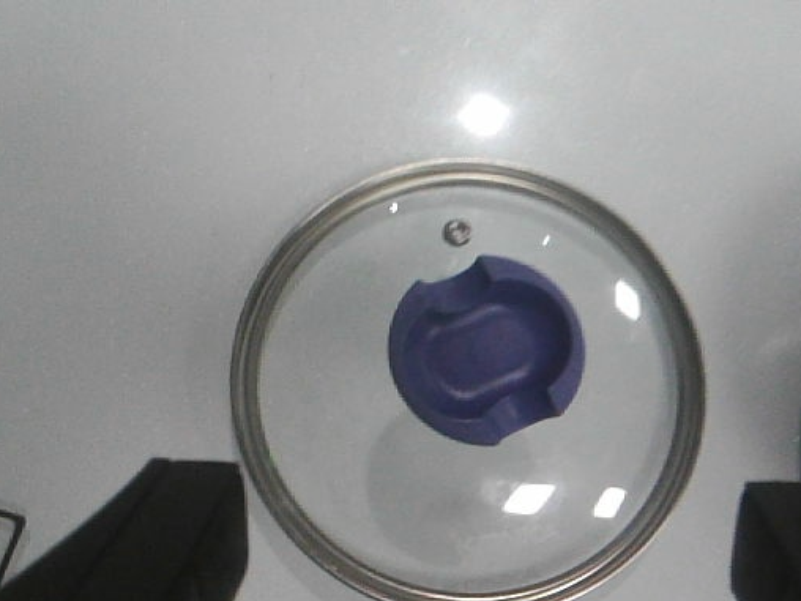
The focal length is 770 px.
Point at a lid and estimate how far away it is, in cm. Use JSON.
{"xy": [467, 374], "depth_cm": 24.7}
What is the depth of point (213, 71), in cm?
31.5
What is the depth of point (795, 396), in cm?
31.1
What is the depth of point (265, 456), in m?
0.280
